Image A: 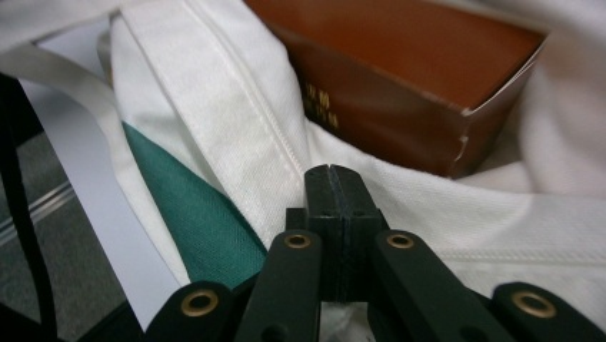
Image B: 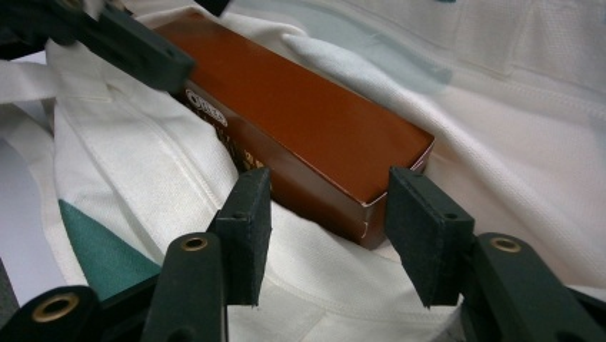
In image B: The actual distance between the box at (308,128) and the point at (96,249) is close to 105 millimetres.
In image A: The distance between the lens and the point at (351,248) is 77 millimetres.
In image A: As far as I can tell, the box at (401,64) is 108 millimetres from the camera.
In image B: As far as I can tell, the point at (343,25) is 176 millimetres from the camera.
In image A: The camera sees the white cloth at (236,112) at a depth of 126 millimetres.
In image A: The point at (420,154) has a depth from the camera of 99 millimetres.
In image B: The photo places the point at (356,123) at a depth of 137 millimetres.
